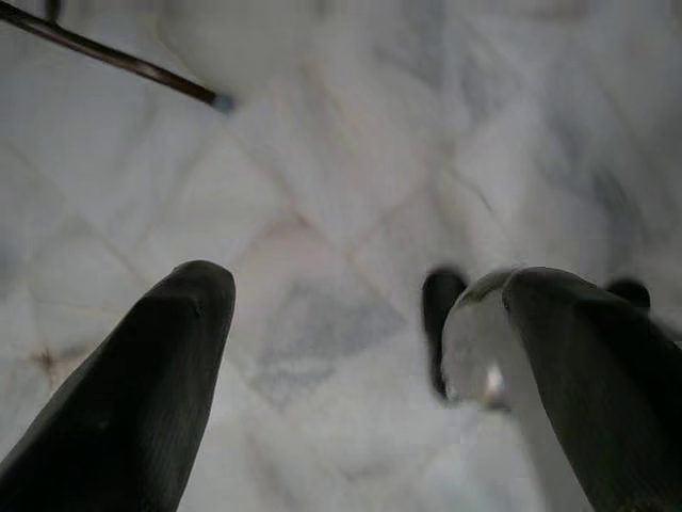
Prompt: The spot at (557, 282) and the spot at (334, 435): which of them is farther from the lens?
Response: spot at (334, 435)

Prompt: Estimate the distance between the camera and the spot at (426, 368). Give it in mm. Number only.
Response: 640

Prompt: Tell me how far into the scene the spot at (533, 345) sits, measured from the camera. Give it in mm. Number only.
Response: 91

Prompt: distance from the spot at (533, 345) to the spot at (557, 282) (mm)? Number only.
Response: 15

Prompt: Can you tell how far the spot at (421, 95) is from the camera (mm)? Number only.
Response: 618

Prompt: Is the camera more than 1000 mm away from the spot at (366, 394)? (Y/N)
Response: N.

